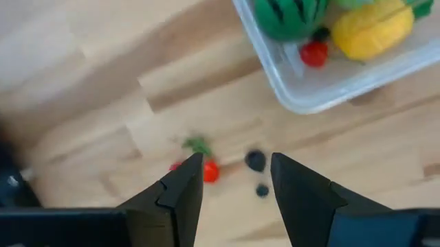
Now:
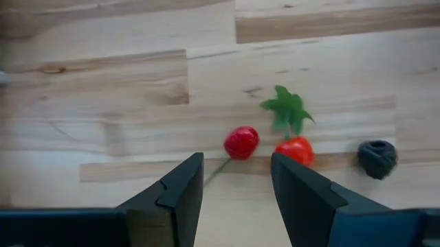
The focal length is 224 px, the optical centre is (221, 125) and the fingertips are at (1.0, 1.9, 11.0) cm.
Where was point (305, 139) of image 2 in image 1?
[212, 160]
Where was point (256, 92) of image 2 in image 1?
[176, 139]
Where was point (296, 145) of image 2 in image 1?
[206, 167]
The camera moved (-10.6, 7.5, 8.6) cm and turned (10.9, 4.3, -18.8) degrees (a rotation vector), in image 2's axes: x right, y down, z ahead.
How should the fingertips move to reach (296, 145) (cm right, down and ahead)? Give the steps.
In image 1: (206, 167)
Lens distortion: small
Corrected for the turn = (206, 167) rotated by (-10.9, -4.3, 18.8) degrees = (167, 203)
Disparity in x = 167 - 296 = -129 px
Pixels from centre = 167 - 221 = -54 px
Depth = (focal length × move right - pixels from centre × move ahead) / disparity = (224 × (-10.6) - (-54) × 8.6) / (-129) = (-2374.4 - (-464.4)) / (-129) = -1910 / (-129) = 14.8 cm
Right of the camera = (x - centre x) × depth / focal length = (296 - 221) × 14.8 / 224 = 5.0 cm
Down from the camera = (y - centre y) × depth / focal length = (145 - 125) × 14.8 / 224 = 1.3 cm
From the fingertips = (right, down, depth) - fingertips = (5.0, 1.3, 14.8) - (1.0, 1.9, 11.0) = (4.0, -0.6, 3.8) cm
Would closing now pinch that exact spot? no
